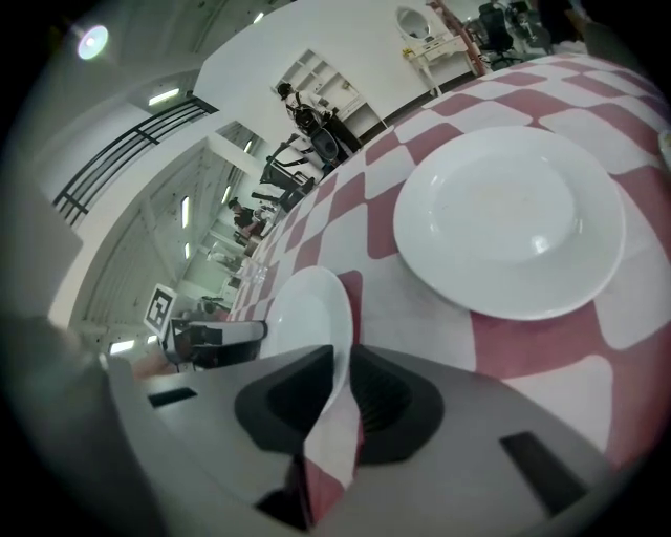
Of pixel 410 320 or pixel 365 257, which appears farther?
pixel 365 257

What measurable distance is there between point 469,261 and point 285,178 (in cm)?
269.1

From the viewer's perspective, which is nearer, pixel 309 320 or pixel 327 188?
pixel 309 320

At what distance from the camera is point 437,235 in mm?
93

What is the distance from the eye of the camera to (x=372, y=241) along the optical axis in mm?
144

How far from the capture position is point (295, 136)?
2.397 meters

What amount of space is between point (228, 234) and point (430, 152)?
22.999 feet

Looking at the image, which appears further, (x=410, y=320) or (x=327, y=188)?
(x=327, y=188)

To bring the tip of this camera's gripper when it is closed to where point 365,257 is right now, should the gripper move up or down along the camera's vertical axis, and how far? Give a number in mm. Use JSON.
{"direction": "up", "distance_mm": 63}

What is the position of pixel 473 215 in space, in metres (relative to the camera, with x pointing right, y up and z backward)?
(0.083, 0.033, -0.080)

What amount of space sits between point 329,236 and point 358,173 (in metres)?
0.125

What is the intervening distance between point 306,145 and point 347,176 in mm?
3177

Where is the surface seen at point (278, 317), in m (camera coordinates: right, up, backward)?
(-0.084, -0.065, -0.196)

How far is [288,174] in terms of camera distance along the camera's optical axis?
216.7 cm

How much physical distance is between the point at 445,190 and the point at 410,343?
0.111 metres

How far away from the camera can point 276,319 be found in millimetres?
196

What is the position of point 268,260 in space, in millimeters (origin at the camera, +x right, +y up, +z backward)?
(-184, 19, -377)

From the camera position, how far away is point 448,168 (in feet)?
0.336

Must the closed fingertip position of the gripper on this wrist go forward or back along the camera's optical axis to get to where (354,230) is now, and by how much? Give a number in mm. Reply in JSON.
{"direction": "forward", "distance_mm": 66}

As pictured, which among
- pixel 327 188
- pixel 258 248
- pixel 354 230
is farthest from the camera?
pixel 258 248

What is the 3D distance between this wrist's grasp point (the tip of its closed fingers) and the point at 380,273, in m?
0.064

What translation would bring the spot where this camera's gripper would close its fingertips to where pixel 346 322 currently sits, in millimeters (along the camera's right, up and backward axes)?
(10, 13, -5)

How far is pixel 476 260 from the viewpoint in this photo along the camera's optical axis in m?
0.069

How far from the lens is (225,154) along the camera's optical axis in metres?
2.099

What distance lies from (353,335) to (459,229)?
104 millimetres

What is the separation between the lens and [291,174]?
2175mm

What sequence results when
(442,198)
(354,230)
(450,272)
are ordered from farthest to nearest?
(354,230) > (442,198) > (450,272)
